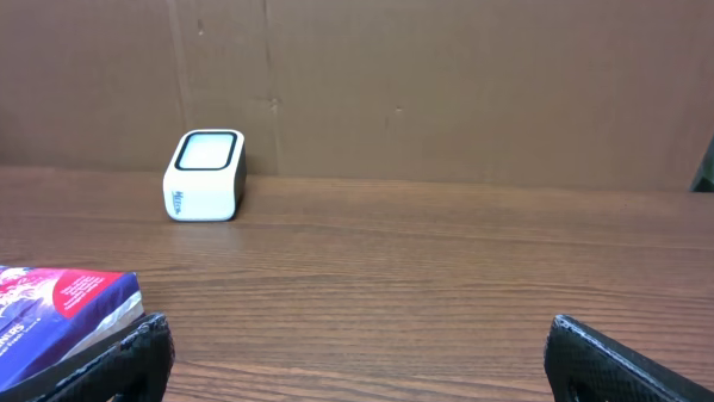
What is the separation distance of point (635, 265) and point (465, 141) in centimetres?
27.6

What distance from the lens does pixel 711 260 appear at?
1.464ft

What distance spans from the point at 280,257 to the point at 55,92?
1.630ft

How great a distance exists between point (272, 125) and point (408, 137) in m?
0.21

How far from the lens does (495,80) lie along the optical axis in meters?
0.56

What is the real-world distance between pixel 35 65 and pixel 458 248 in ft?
2.27

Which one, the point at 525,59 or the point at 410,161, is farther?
the point at 410,161

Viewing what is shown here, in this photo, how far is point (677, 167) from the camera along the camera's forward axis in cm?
59.7

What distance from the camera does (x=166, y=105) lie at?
1.994 ft

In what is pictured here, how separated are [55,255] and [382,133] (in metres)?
0.45

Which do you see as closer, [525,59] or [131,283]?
[131,283]

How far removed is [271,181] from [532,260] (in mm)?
396

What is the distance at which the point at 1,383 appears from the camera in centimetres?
22.4

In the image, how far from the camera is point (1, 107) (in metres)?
0.63

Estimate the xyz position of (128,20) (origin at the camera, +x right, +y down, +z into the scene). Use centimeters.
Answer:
(-33.4, -26.3, 55.4)

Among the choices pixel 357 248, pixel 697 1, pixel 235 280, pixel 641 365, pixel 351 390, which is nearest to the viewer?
pixel 641 365

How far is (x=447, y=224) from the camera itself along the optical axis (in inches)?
19.99

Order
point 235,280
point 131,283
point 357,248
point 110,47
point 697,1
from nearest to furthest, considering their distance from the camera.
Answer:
point 131,283 < point 235,280 < point 357,248 < point 697,1 < point 110,47

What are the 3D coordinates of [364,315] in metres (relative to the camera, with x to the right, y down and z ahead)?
(0.007, 0.105, 0.356)

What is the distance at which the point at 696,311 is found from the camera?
36.9 centimetres

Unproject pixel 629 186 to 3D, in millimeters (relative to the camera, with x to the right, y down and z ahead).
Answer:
(439, -23, 617)

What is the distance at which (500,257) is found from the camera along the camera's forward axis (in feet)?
1.46

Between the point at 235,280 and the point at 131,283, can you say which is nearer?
the point at 131,283
